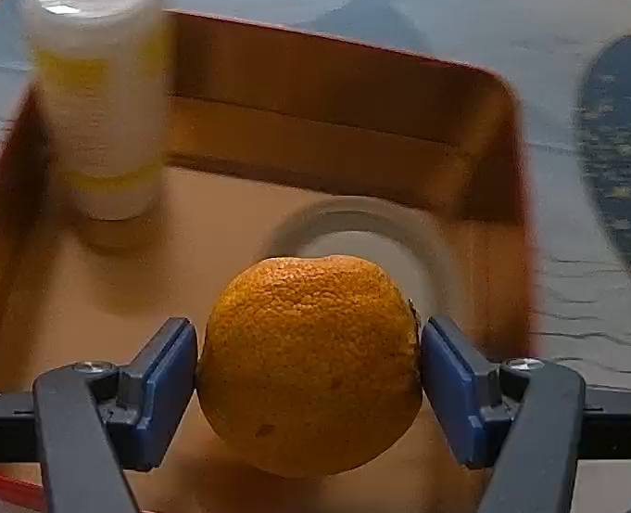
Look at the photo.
Distance of the spot at (360, 273) from the lens?
145 millimeters
Check which of the spot at (452, 160) and the spot at (65, 55) is farther from the camera.
the spot at (452, 160)
Out of the spot at (498, 277) and the spot at (68, 89), which is closer in?
the spot at (68, 89)
At what distance from the camera does the spot at (377, 63) appear?
269 millimeters
How far is the spot at (498, 277) to the spot at (452, 160)?
70 millimeters
Distance of the spot at (98, 235) from the lens?
274 millimeters
